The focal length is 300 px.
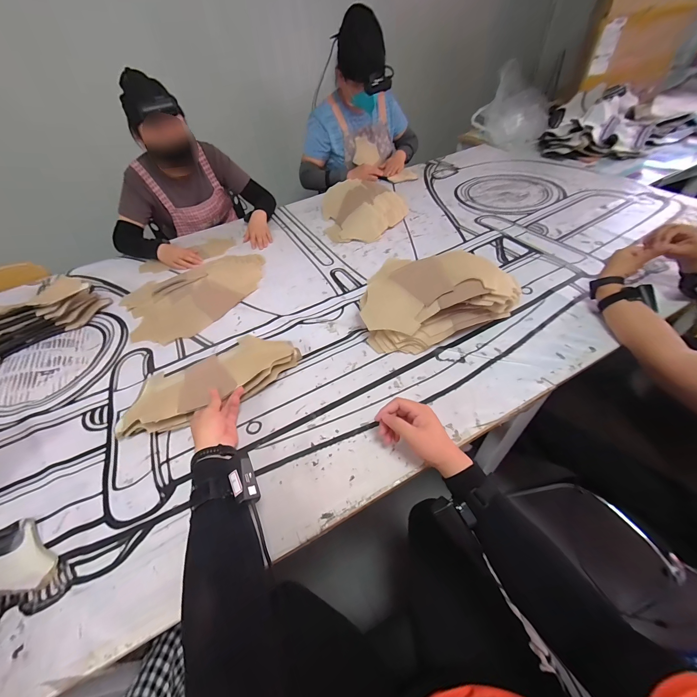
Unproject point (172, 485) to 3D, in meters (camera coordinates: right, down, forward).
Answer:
(-0.307, 0.239, 0.520)

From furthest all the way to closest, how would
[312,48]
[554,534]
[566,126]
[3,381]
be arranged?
[312,48] → [566,126] → [554,534] → [3,381]

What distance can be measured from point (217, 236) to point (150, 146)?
31.3 centimetres

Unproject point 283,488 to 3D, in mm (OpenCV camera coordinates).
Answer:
(-108, 233, 498)

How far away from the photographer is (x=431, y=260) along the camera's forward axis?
637mm

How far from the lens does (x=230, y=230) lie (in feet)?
3.734

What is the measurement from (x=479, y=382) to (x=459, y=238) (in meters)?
0.505

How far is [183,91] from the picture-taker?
1.342 m

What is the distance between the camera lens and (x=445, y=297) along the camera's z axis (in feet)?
1.949

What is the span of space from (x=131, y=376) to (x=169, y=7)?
1.481 meters

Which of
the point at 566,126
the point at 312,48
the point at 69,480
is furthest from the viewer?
the point at 312,48

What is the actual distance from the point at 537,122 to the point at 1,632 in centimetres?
194.2

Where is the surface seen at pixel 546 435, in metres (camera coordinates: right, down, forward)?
(0.501, 0.221, 0.756)

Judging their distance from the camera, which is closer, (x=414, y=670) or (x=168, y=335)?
(x=414, y=670)

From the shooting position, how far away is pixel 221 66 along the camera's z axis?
51.70 inches

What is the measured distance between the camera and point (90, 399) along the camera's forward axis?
660mm

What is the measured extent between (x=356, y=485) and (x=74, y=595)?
16.92 inches

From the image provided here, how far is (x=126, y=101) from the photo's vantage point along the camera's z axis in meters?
0.887

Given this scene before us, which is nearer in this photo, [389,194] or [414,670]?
[414,670]

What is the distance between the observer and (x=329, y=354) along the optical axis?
683 millimetres

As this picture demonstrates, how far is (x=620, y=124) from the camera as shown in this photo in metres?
0.929

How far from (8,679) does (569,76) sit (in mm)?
2144

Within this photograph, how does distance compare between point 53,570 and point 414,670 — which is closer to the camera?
point 53,570
